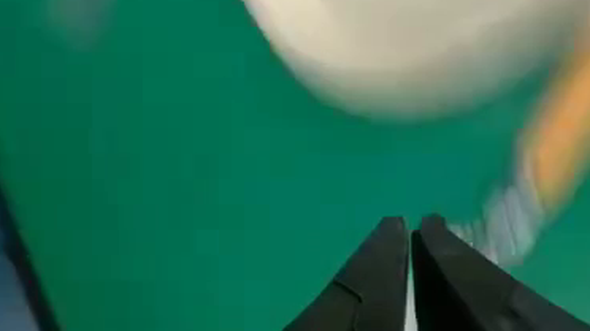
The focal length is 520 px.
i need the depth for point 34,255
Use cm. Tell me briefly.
From the lens, point 34,255 is about 34.3 centimetres away.

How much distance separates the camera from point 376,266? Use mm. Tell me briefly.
From the lens, point 376,266 is about 78 millimetres away.

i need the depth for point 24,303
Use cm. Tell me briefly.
The range from the camera to point 24,303 is 34.8 centimetres.

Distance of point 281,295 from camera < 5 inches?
Nope.

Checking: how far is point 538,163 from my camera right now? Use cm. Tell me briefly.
The camera is separated from point 538,163 by 17.6 centimetres.

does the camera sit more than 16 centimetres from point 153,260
Yep.

